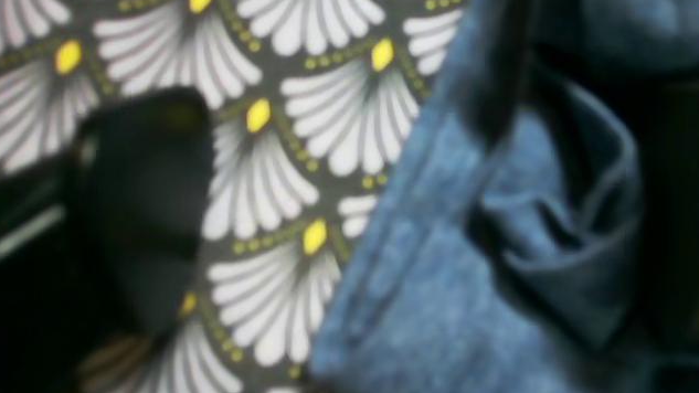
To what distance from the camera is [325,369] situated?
0.120 meters

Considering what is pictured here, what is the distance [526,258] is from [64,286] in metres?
0.067

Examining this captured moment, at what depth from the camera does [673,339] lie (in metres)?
0.080

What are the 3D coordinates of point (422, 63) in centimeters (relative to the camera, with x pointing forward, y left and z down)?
(12.6, -1.6, -2.8)

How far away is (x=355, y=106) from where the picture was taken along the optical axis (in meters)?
0.126

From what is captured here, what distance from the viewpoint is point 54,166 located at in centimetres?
7.9

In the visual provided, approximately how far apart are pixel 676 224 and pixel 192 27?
0.100m

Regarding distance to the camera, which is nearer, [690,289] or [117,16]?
[690,289]

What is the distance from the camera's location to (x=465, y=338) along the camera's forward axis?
4.59 inches

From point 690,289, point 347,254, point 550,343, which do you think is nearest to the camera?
point 690,289

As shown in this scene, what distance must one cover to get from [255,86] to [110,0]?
0.113ft

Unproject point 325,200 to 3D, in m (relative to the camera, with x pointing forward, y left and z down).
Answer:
(0.126, 0.005, 0.001)

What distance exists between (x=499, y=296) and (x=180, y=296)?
0.054 metres

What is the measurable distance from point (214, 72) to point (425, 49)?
4.4cm

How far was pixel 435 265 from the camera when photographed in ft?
0.391

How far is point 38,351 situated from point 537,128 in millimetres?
78

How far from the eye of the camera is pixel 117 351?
127mm

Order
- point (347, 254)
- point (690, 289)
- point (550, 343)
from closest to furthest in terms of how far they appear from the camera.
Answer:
1. point (690, 289)
2. point (550, 343)
3. point (347, 254)

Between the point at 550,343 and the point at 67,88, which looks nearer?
the point at 550,343

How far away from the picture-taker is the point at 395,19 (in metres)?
0.127

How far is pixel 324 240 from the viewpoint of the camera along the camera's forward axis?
0.413 feet

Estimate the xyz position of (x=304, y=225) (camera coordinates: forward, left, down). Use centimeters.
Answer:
(12.6, 0.9, 0.6)

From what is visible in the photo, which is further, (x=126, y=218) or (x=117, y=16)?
(x=117, y=16)
